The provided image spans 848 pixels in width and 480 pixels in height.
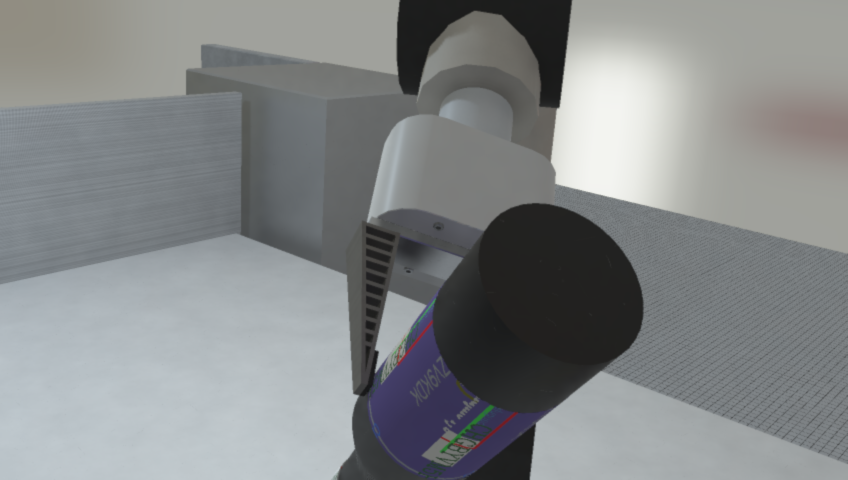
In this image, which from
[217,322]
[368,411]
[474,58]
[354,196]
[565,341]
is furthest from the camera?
[354,196]

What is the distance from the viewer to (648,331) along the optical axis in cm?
348.7

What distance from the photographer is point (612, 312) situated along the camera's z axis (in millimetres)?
286

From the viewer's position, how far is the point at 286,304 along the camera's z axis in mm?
1478

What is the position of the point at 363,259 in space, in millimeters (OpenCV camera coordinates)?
(-27, 9, 390)

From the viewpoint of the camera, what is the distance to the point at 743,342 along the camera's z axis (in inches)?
135.64

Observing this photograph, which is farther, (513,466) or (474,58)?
(513,466)

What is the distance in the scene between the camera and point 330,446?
3.458ft

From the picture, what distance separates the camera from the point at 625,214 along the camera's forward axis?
5.230 meters

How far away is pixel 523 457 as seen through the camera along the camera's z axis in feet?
2.671

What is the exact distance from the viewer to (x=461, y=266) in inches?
11.59

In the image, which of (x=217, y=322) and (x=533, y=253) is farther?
(x=217, y=322)

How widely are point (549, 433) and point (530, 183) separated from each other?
2.463ft

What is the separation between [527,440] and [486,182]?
45.9cm

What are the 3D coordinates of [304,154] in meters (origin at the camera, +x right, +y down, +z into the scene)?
(-0.233, -0.167, 1.720)

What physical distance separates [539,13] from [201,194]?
4.479 ft

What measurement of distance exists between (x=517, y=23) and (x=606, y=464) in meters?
0.716

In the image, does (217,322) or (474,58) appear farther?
(217,322)

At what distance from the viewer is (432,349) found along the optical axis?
0.306 metres

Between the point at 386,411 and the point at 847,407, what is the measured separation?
3.023m

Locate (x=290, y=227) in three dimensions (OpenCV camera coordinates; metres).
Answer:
(-0.271, -0.025, 1.788)

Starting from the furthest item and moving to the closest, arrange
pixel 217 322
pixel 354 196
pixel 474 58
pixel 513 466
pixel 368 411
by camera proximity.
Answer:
pixel 354 196, pixel 217 322, pixel 513 466, pixel 474 58, pixel 368 411

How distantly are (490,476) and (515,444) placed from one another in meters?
0.038
